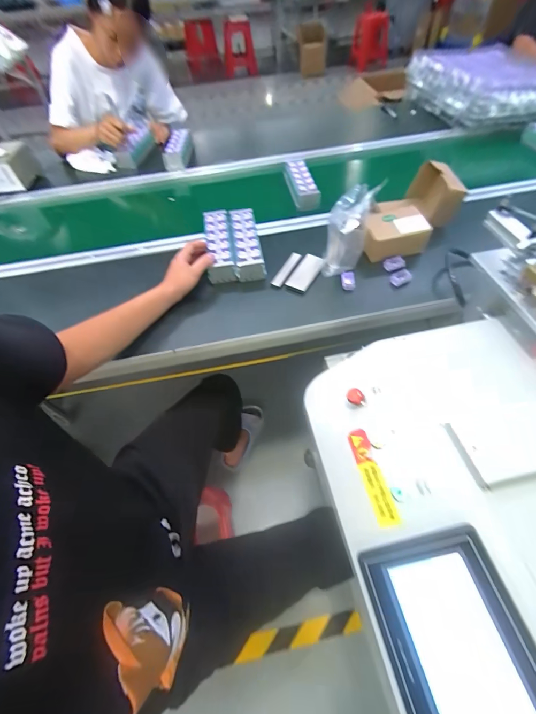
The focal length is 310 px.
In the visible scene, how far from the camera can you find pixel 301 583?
0.54 meters

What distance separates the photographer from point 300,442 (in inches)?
46.32

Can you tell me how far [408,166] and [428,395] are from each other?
954mm

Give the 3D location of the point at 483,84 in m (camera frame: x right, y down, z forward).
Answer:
(0.603, -0.765, 0.866)

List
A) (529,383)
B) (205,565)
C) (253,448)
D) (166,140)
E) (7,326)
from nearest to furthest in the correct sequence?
(7,326) < (529,383) < (205,565) < (166,140) < (253,448)

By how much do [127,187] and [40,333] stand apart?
751mm

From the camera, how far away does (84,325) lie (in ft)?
1.56

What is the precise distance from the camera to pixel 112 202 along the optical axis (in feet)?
3.87

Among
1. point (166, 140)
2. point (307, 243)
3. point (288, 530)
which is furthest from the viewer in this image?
point (166, 140)

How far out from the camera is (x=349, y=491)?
1.461 feet

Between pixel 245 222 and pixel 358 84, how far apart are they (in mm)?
2337

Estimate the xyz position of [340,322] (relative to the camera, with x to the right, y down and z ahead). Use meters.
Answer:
(0.137, -0.065, 0.585)

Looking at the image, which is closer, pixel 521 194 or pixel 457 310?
pixel 457 310

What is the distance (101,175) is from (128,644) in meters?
1.10

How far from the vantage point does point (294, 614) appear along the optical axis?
909 mm

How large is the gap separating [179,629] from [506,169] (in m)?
1.47

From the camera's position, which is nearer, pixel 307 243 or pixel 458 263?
pixel 458 263

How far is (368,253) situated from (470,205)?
0.35m

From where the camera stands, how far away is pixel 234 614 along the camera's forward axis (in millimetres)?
499

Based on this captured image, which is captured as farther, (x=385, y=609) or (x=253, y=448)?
(x=253, y=448)

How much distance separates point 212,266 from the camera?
0.61 metres

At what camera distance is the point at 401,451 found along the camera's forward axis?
425 mm

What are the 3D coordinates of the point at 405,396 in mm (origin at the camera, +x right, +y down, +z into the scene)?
(198, 57, 445)
